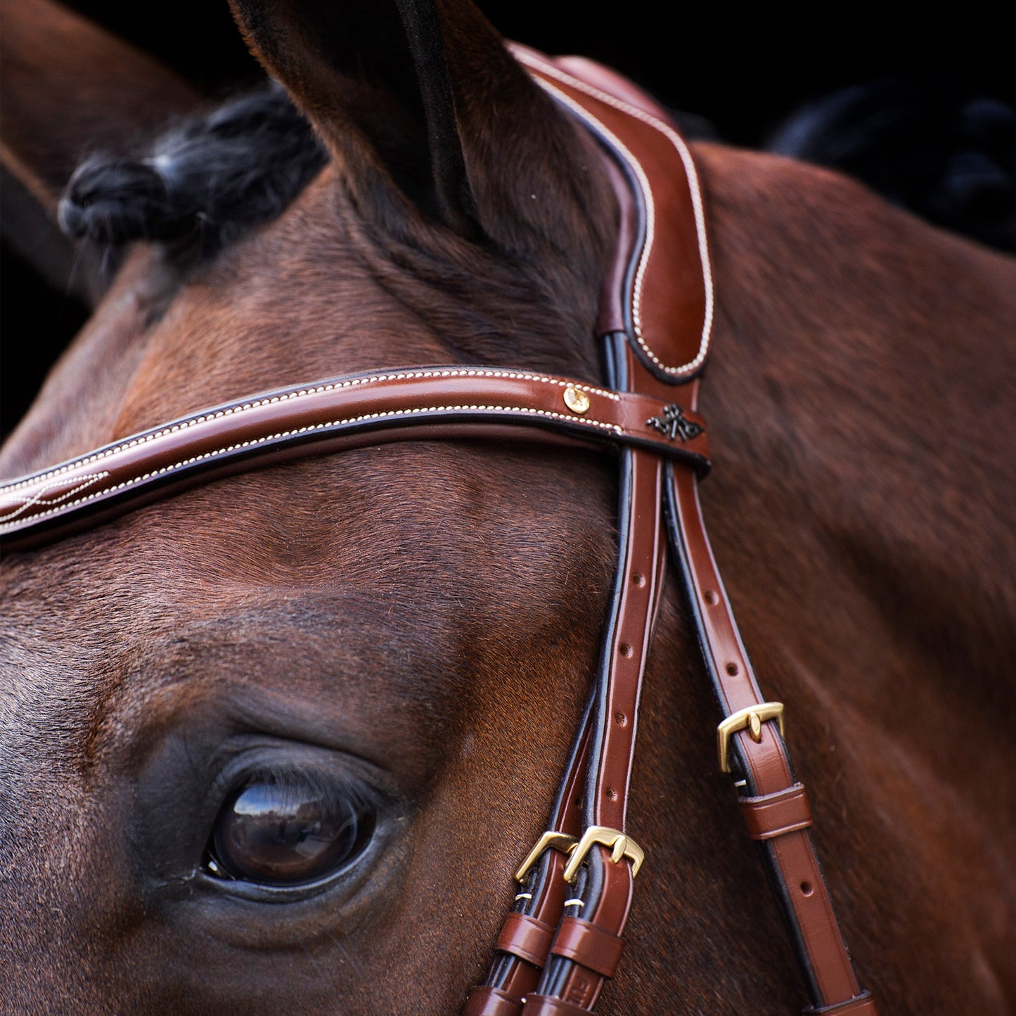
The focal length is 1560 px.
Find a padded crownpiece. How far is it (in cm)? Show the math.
Position in the image: (650, 216)
Opposite edges: (595, 63), (692, 377)
Span in the image = sqrt((692 - 595)^2 + (377 - 63)^2) = 329 px
Real span: about 12.1 cm
Distance = focal length * real span / span in the image = 1560 * 12.1 / 329 = 57.4 cm
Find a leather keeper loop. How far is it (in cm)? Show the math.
Position in the image: (776, 813)
Opposite edges: (744, 820), (808, 806)
Span in the image = sqrt((808 - 744)^2 + (820 - 806)^2) = 66 px
Real span: about 2.1 cm
Distance = focal length * real span / span in the image = 1560 * 2.1 / 66 = 49.6 cm
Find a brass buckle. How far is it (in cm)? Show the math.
Position in the image: (605, 840)
Opposite edges: (570, 853), (641, 847)
Span in the image = sqrt((641 - 570)^2 + (853 - 847)^2) = 71 px
Real span: about 2.2 cm
Distance = focal length * real span / span in the image = 1560 * 2.2 / 71 = 48.3 cm
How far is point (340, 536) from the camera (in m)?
0.501
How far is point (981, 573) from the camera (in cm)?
61.3
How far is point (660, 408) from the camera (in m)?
0.539
